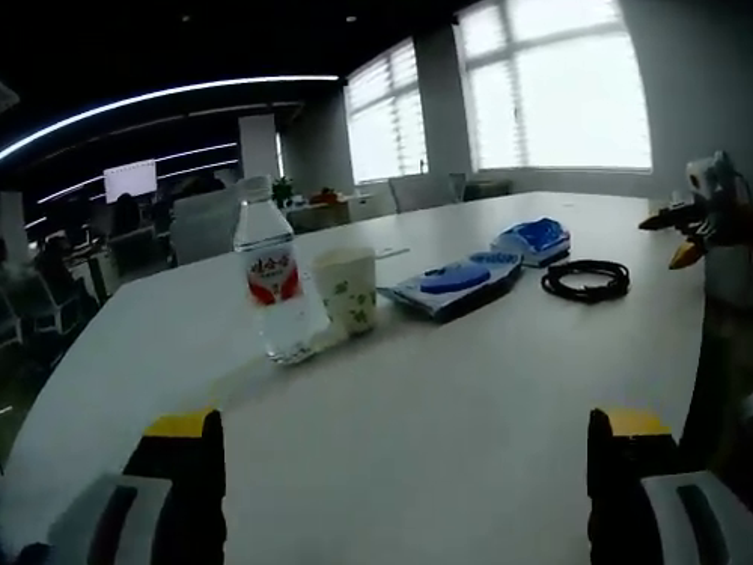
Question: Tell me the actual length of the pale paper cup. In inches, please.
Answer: 3.5

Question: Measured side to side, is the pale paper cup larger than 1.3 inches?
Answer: yes

